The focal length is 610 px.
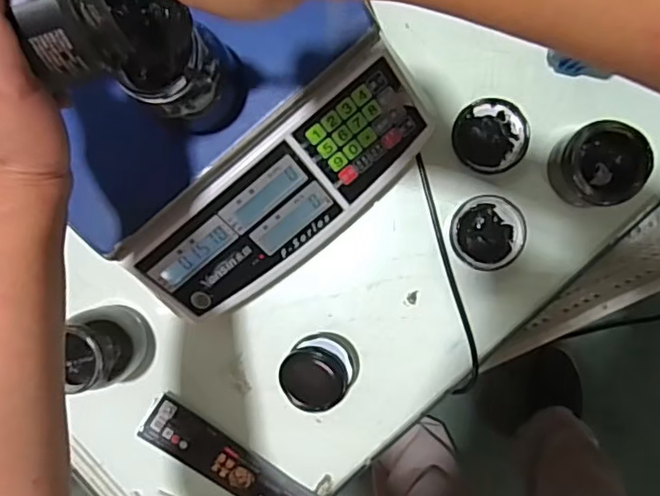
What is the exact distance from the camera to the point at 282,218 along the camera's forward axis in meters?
0.49

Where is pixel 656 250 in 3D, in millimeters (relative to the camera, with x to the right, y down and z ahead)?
(523, 4, 979)

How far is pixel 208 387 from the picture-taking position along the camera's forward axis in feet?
1.84

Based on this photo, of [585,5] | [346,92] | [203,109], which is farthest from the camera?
[346,92]

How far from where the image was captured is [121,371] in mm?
527

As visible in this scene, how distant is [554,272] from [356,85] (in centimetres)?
24.5

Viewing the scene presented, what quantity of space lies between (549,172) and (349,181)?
17.5 centimetres

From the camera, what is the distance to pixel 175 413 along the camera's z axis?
558mm

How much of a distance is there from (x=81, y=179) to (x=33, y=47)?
0.17 m

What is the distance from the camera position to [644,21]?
0.12 metres

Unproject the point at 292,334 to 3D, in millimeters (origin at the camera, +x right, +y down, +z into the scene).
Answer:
(-35, 79, 561)

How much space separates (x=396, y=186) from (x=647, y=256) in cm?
62.5

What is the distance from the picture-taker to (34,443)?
263 millimetres

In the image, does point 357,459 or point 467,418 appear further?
point 467,418

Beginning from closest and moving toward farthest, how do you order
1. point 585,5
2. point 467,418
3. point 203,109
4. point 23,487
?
1. point 585,5
2. point 23,487
3. point 203,109
4. point 467,418

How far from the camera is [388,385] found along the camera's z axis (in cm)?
55.7

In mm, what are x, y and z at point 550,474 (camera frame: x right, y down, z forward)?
(342, 350, 946)

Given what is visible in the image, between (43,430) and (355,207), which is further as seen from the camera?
(355,207)

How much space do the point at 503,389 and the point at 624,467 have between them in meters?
0.29

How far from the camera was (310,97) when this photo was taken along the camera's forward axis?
0.45m

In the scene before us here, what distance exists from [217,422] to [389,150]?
0.29 m

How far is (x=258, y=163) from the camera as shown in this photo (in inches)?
18.04

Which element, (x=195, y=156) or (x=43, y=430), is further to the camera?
(x=195, y=156)
